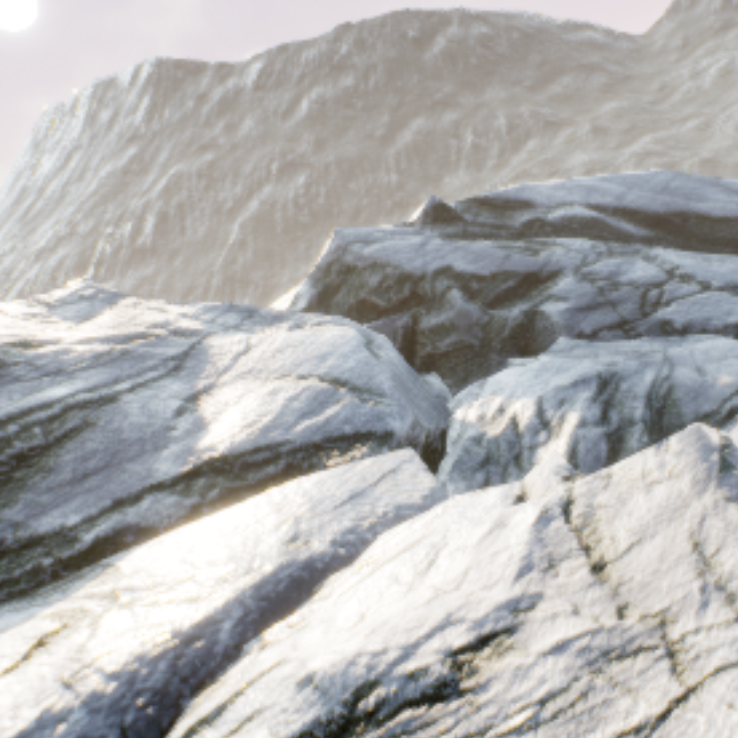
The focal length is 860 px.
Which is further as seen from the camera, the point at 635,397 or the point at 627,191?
the point at 627,191

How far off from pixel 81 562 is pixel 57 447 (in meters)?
2.37

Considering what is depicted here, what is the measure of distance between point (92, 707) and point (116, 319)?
34.4ft

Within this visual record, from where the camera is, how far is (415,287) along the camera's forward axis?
19141 millimetres

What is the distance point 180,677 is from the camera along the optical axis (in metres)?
5.90

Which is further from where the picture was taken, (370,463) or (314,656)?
(370,463)

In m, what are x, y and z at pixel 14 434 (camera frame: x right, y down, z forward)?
(-4.32, 0.76, 11.12)

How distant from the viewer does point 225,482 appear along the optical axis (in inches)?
389

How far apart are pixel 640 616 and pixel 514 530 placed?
1232mm

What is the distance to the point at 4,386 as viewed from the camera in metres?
12.1

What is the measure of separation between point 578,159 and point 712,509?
76.9m

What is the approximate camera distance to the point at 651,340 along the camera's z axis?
14.1m

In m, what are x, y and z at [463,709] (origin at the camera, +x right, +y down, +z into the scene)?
(0.44, 1.51, 3.94)

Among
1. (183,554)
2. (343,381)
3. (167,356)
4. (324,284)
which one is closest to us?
(183,554)

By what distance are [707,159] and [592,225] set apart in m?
49.2

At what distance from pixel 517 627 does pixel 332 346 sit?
29.9ft

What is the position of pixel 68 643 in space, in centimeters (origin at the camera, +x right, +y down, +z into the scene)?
(-216, 197, 666)

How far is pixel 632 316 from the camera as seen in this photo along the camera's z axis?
16.6m

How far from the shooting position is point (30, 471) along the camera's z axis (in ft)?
35.4

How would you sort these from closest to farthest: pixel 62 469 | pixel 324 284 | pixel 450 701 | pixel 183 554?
pixel 450 701, pixel 183 554, pixel 62 469, pixel 324 284

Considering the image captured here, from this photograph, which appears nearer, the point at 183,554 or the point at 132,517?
the point at 183,554

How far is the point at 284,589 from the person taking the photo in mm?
6608

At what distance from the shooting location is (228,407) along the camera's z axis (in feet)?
38.3
